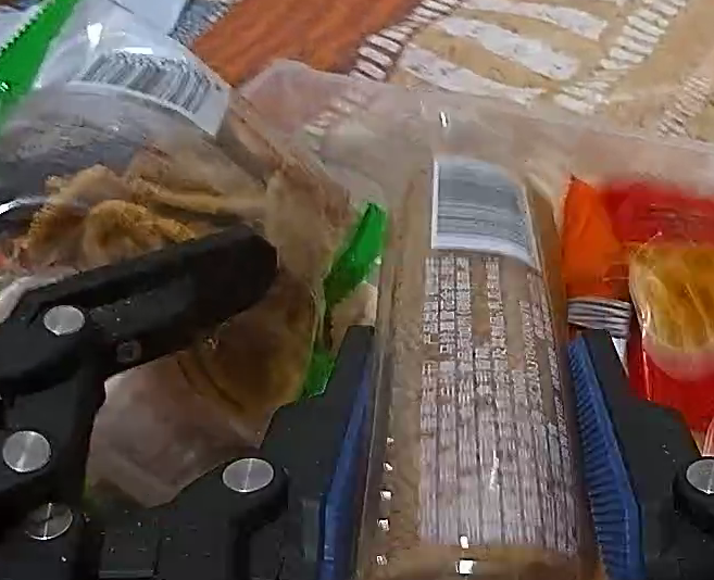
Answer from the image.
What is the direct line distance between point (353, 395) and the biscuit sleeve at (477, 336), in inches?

0.9 inches.

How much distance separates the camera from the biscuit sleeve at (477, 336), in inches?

4.2 inches.

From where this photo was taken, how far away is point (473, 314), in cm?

10.9 centimetres.

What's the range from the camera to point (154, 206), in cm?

13.3 centimetres.

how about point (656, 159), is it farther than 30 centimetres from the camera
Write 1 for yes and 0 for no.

0

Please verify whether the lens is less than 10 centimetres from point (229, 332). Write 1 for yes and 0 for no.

0

